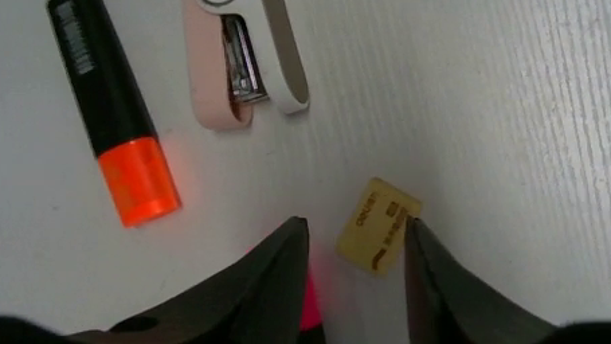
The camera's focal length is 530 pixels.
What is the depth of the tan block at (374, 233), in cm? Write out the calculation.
Real size ≈ 3.4 cm
Edge pixels: (357, 266), (399, 189)
Apparent size = √((399 − 357)² + (266 − 189)²) = 88 px
Distance from the camera = focal length × real size ÷ apparent size = 530 × 3.4 ÷ 88 = 20.5 cm
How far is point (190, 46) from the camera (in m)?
0.201
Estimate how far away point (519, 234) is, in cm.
20.2
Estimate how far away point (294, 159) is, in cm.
21.9
